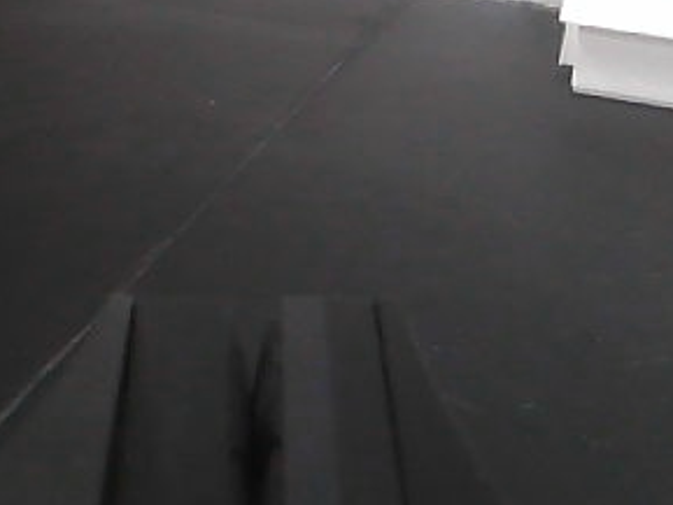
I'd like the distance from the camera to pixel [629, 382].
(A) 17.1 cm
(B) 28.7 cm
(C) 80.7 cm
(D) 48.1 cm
D
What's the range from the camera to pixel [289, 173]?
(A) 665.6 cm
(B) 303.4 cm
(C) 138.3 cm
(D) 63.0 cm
D
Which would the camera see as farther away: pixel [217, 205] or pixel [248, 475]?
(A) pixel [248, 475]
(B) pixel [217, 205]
B
